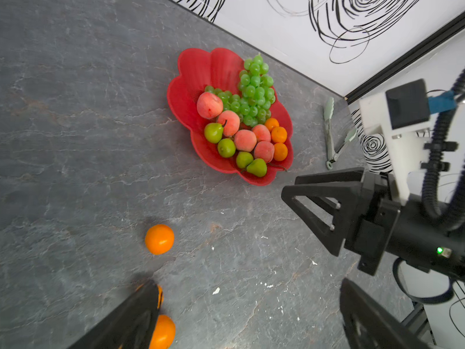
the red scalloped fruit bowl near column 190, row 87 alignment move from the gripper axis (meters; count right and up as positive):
(-0.10, 0.06)
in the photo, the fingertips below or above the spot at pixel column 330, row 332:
above
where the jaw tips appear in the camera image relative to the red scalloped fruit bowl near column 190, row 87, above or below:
below
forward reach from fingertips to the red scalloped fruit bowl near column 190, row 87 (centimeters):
29
